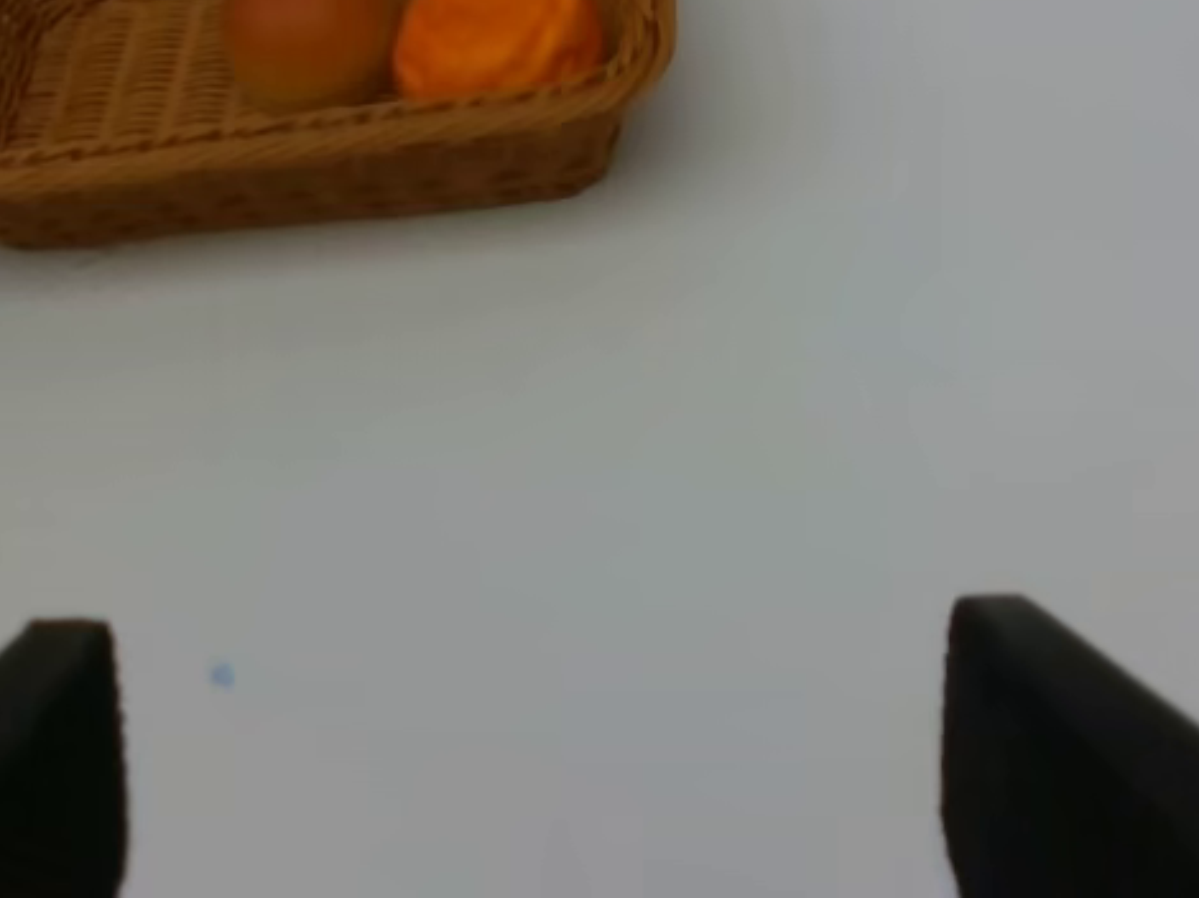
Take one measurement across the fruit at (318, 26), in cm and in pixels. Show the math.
True size ≈ 6.3 cm
Opposite edges: (223, 26), (394, 26)
Size in the image = 394 − 223 = 171 px
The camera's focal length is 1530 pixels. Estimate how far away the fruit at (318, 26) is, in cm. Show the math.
Depth = focal length × true size ÷ size in the image = 1530 × 6.3 ÷ 171 = 56.4 cm
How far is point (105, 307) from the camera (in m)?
0.54
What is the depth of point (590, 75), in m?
0.49
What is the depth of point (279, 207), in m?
0.54
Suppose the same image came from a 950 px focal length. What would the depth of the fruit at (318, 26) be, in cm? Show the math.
Depth = focal length × true size ÷ size in the image = 950 × 6.3 ÷ 171 = 35.0 cm
